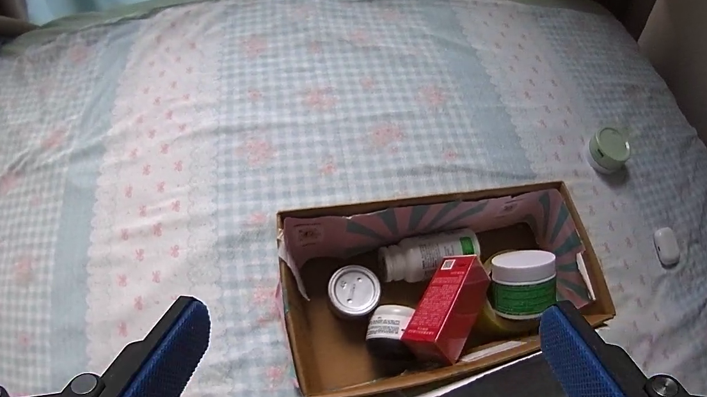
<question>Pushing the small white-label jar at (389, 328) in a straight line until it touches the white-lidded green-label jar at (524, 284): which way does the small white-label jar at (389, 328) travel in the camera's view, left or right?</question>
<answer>Right.</answer>
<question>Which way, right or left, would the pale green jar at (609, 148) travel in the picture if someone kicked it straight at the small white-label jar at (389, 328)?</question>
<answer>Left.</answer>
